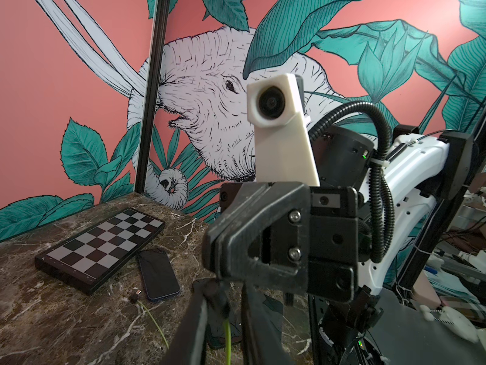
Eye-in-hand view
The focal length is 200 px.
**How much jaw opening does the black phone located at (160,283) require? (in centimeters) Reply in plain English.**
Looks like 7.0 centimetres.

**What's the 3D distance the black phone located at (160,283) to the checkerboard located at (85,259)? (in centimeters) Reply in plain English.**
Straight line: 16.9 centimetres.

